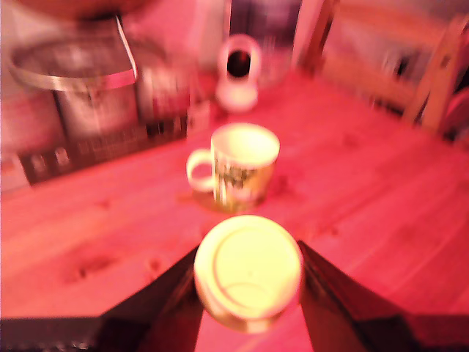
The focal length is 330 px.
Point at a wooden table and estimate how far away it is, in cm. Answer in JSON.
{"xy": [380, 191], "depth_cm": 44.5}
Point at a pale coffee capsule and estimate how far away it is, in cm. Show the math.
Position in the image: (247, 269)
Opposite edges: (207, 310), (288, 233)
Apparent size = √((288 - 207)² + (310 - 233)²) = 112 px
Physical size ≈ 3.6 cm
Depth = focal length · physical size / apparent size = 330 · 3.6 / 112 = 10.6 cm
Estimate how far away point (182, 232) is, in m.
0.362
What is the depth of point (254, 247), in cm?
11.0
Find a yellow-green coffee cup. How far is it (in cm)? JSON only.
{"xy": [238, 165], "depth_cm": 33.1}
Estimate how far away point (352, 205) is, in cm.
41.8
